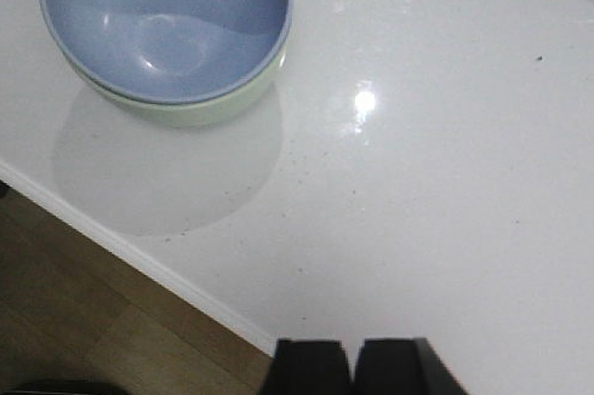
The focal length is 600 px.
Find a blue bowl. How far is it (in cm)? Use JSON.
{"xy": [166, 24], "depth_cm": 38.7}
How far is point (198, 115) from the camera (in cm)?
33.8
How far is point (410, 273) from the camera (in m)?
0.357
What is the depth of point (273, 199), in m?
0.369
